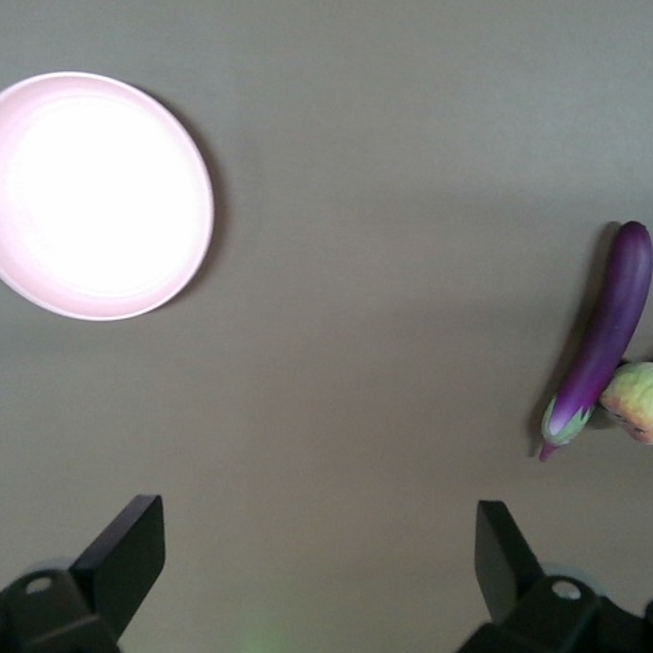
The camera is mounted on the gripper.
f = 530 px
estimated depth of the plate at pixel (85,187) ... 442 mm
EE-frame delta to the purple eggplant ... right by 252 mm, up by 46 mm and forward by 331 mm
the plate offset left or right of the jaws ... left by 215 mm
